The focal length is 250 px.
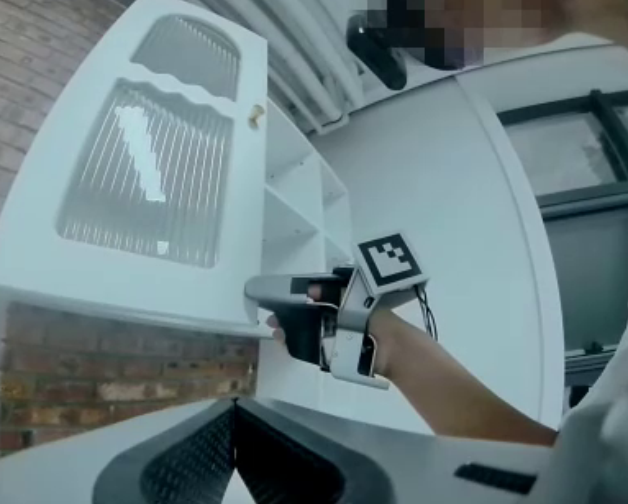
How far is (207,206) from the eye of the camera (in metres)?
0.286

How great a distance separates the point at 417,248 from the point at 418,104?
954 mm

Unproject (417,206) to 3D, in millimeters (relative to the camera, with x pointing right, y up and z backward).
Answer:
(540, 239, -1331)

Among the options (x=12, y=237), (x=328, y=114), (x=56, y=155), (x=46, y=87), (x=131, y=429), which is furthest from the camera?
(x=328, y=114)

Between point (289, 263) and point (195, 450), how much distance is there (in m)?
0.739

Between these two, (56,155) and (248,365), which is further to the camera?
(248,365)

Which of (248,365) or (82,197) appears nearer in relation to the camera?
(82,197)

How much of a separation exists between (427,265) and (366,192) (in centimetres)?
53.1

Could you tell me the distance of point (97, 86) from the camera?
0.699 ft

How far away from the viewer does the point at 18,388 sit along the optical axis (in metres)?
0.205

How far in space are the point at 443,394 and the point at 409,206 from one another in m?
1.222

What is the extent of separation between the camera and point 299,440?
0.219ft

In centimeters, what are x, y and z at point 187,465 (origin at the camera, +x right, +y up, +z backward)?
(-3.6, -7.0, -5.6)

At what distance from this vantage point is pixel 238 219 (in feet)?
1.010

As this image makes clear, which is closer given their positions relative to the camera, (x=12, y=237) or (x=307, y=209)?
(x=12, y=237)

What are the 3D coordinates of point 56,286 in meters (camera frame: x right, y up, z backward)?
(-0.235, -0.027, -0.148)

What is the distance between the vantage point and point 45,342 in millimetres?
279

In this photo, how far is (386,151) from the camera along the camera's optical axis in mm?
1513

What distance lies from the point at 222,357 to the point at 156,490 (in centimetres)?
78.0

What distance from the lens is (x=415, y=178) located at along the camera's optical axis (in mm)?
1380

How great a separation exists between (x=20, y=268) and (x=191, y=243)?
18.4 cm

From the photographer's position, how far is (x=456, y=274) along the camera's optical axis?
45.05 inches

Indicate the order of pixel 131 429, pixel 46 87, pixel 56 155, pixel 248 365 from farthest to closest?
pixel 248 365 > pixel 46 87 > pixel 56 155 > pixel 131 429
